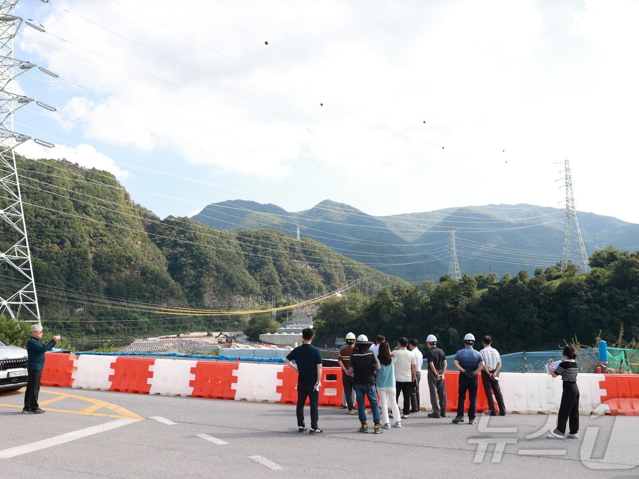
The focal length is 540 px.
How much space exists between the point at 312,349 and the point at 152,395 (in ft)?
21.3

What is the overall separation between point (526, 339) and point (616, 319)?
1121 cm

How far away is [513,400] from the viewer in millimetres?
11458

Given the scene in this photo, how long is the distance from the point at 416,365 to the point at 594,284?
220 ft

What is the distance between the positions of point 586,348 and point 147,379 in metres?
20.4

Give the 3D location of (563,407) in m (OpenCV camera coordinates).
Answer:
(3.91, 2.69, 8.72)

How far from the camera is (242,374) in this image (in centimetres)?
1313

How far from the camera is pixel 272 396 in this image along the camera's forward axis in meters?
12.8

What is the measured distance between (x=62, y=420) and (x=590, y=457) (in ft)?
27.8

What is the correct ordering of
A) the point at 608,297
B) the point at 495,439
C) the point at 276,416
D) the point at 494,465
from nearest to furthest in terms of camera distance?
the point at 494,465
the point at 495,439
the point at 276,416
the point at 608,297

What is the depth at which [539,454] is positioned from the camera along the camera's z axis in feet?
25.0

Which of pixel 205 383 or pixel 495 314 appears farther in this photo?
pixel 495 314

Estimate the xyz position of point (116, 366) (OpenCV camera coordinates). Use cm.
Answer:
(-541, 339, 1436)

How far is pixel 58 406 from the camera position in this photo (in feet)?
36.1

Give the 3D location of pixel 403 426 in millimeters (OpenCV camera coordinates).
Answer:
(1522, 3398, 9848)

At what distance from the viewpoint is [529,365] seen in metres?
19.3

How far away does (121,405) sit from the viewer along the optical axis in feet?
37.7

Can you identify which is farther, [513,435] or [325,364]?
[325,364]

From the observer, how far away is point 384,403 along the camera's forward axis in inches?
378

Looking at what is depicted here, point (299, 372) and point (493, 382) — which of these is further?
point (493, 382)

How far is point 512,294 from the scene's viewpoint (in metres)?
75.4

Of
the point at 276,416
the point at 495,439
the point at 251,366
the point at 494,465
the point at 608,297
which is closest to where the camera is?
the point at 494,465

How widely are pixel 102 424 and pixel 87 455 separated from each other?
2.28 meters
